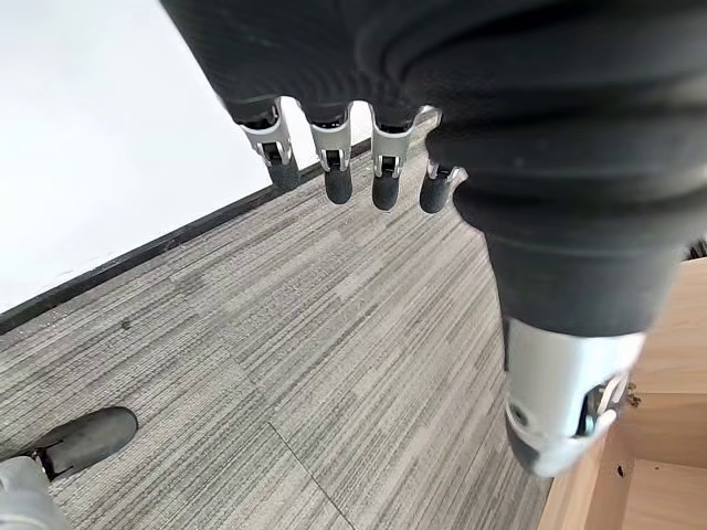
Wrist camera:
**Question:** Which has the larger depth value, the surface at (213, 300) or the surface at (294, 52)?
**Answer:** surface at (213, 300)

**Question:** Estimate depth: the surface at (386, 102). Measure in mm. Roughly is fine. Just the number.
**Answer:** 74

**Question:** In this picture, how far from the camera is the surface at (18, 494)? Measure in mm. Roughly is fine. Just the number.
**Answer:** 349

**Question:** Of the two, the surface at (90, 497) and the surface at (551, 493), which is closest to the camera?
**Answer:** surface at (90, 497)

